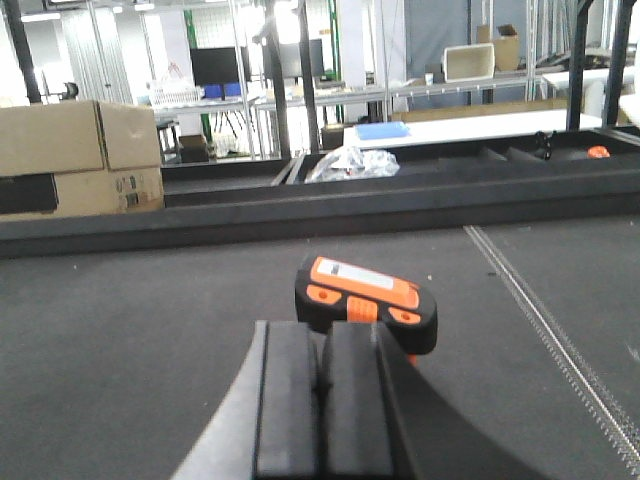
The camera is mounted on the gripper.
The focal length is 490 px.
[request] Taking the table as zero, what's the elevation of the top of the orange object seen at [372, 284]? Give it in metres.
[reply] 0.187 m.
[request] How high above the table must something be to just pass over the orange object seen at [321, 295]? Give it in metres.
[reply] 0.185 m.
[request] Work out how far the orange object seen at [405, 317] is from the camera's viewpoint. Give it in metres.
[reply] 0.331 m.
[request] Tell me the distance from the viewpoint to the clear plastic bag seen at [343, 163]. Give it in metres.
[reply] 1.690 m.
